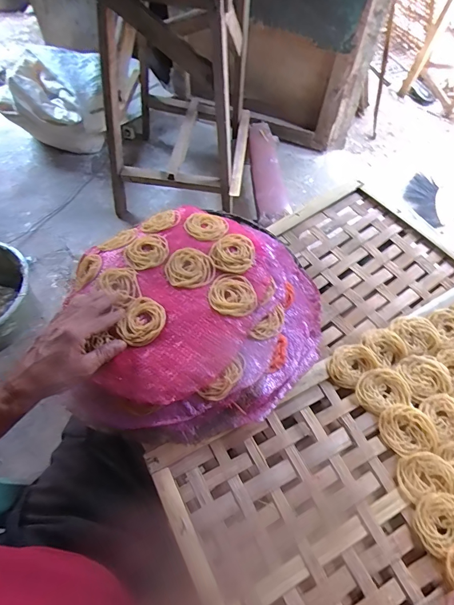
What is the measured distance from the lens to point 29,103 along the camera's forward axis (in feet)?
5.883

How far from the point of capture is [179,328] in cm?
51.0

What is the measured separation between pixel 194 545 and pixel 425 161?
1.963 metres

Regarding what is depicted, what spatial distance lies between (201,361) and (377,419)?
0.826 ft

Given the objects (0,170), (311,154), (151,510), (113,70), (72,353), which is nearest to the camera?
(72,353)

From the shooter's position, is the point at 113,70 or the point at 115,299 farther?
the point at 113,70

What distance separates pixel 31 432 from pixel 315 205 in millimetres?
1083

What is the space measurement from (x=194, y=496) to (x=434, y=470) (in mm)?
304

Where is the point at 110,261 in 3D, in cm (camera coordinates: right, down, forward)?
(-18.6, -6.5, 58.2)

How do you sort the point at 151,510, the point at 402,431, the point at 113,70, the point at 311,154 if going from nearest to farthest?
the point at 402,431 < the point at 151,510 < the point at 113,70 < the point at 311,154

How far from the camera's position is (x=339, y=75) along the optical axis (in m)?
1.475

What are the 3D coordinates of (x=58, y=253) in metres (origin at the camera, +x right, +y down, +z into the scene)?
(-0.716, -0.210, 1.548)

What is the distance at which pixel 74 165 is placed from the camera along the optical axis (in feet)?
6.768

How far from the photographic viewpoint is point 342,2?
4.187 feet

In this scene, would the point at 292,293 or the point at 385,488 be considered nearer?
the point at 385,488

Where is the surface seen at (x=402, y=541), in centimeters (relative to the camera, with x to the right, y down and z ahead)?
(20.7, 28.2, 43.0)

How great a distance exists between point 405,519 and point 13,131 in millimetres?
2550

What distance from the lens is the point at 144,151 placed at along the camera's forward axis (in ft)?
6.222

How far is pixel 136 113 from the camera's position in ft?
6.134

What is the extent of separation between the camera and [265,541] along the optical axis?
16.96 inches

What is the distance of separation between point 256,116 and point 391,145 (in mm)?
758

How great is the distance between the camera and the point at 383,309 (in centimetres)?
60.6

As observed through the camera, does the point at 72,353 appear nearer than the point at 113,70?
Yes
